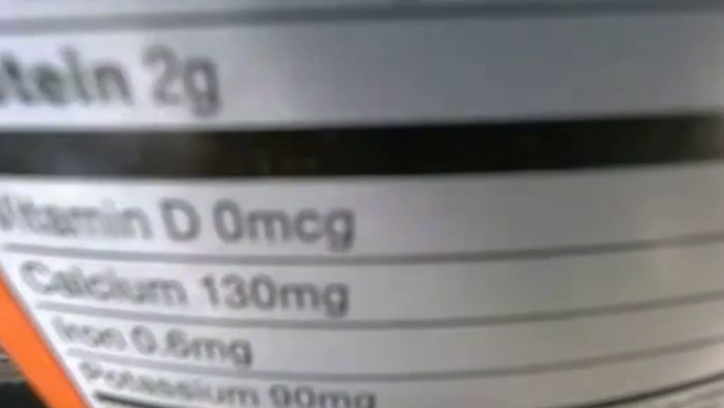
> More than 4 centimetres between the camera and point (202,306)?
No
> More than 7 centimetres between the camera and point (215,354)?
No
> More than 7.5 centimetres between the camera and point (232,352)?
No
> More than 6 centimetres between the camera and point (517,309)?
No
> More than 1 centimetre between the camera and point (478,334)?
Yes
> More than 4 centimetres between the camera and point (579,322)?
No
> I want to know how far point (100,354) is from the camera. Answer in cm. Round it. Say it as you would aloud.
Three centimetres
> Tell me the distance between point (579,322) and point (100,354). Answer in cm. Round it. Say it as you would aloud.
Three centimetres
